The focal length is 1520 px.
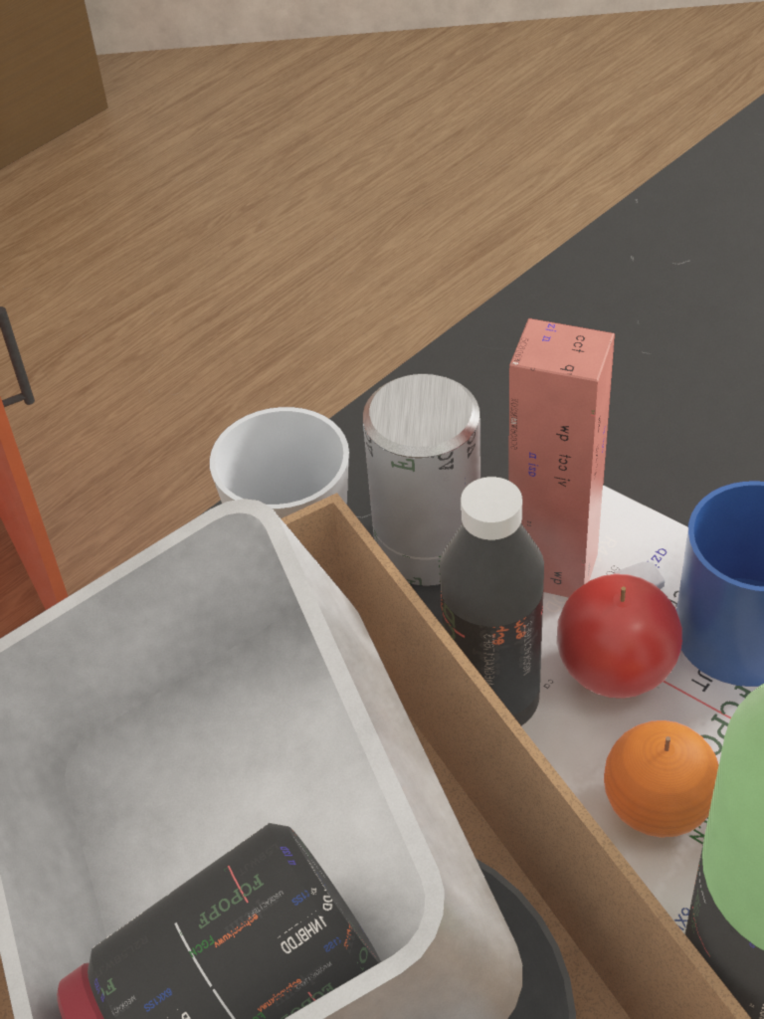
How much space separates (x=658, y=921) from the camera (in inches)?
25.61

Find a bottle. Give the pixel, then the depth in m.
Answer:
[496,594], 0.766 m

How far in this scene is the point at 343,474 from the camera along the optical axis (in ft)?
2.761

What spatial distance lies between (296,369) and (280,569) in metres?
1.622

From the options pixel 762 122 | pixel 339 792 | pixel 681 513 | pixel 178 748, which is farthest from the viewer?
pixel 762 122

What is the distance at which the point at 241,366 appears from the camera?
2.364 metres

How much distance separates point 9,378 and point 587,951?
5.933 ft

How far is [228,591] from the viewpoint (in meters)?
0.751

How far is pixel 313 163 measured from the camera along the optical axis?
106.50 inches

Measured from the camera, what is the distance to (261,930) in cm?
59.5

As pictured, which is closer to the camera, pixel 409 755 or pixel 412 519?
pixel 409 755

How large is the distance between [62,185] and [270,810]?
217.3 centimetres

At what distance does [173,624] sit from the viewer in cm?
75.3

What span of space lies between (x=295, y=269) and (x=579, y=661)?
1762 mm

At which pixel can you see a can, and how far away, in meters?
[420,469], 0.847 meters

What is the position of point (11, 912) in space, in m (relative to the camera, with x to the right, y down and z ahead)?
(-0.156, 0.169, 0.641)

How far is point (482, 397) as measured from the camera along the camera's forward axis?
1036 mm

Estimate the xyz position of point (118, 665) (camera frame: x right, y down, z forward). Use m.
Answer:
(-0.131, 0.078, 0.759)
